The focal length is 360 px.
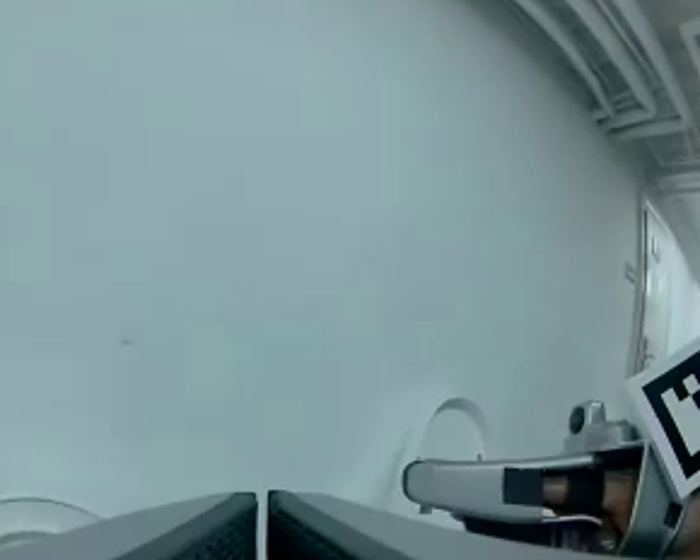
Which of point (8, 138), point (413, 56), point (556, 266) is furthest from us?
point (556, 266)

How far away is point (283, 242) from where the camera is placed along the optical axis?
0.838m

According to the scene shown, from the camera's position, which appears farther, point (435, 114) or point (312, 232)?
point (435, 114)

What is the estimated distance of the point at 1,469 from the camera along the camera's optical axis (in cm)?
45.6

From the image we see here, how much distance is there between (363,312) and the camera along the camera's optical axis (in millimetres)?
953

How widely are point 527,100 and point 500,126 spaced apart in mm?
315

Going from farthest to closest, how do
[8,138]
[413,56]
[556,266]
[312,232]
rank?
1. [556,266]
2. [413,56]
3. [312,232]
4. [8,138]

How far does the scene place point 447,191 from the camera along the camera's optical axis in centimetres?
116.5

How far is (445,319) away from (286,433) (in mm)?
590

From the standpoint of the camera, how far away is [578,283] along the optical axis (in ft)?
5.455

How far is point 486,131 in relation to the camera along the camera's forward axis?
1320 millimetres

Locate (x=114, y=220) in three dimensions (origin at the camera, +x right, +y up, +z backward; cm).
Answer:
(-46.2, 13.0, -63.1)

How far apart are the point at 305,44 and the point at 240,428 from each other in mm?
998

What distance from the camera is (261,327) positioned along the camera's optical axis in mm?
795

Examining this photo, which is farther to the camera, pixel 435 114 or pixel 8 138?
pixel 435 114

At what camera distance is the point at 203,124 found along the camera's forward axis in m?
0.746

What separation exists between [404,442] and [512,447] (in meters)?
0.601

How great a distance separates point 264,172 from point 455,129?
721mm

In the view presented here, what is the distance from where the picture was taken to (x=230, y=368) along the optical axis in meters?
0.748

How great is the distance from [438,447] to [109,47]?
1.341 meters

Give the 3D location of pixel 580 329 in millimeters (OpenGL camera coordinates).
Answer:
(1103, -212, -1670)

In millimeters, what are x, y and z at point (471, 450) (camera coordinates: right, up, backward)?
(402, -524, -1094)

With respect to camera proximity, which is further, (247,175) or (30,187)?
(247,175)
